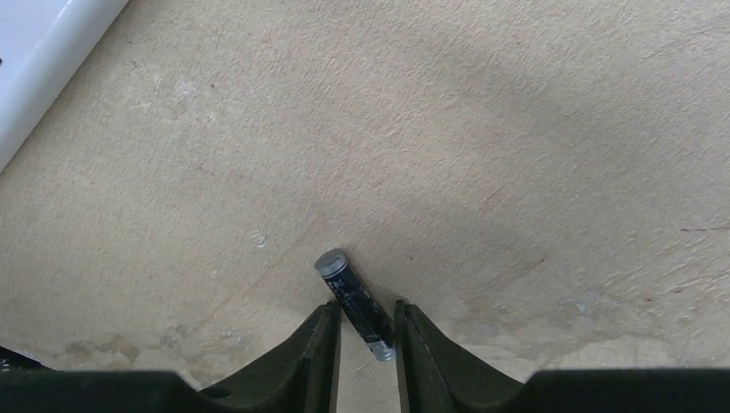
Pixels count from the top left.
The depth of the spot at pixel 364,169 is 0.133 m.
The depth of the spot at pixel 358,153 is 0.131 m.
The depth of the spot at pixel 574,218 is 0.134 m.
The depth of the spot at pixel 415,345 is 0.101 m.
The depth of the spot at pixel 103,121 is 0.133 m.
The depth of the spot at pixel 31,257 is 0.154 m.
